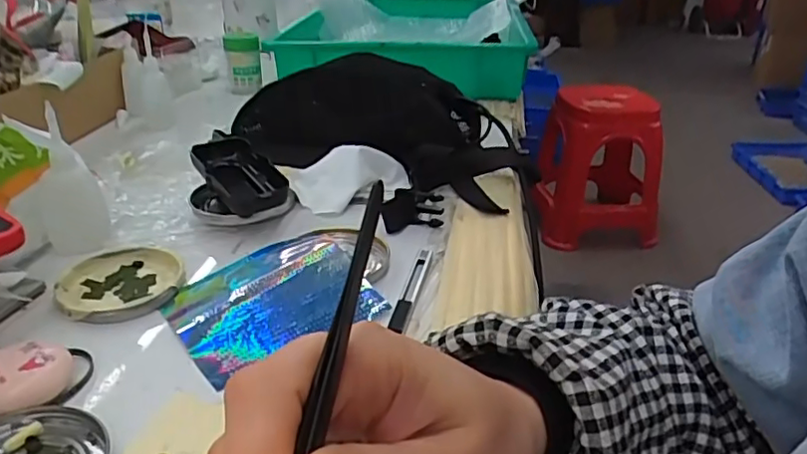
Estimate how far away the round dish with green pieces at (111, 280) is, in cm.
42.1
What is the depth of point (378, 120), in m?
0.578
